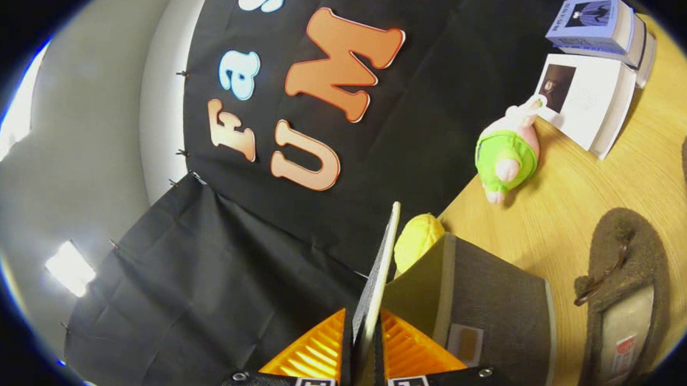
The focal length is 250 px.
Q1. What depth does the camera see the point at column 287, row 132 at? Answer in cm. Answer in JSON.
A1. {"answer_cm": 89.7}

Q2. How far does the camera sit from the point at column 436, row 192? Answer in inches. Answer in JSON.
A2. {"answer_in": 30.9}

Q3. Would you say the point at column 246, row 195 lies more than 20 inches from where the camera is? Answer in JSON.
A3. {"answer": true}

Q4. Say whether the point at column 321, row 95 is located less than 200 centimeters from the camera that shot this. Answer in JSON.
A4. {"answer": true}

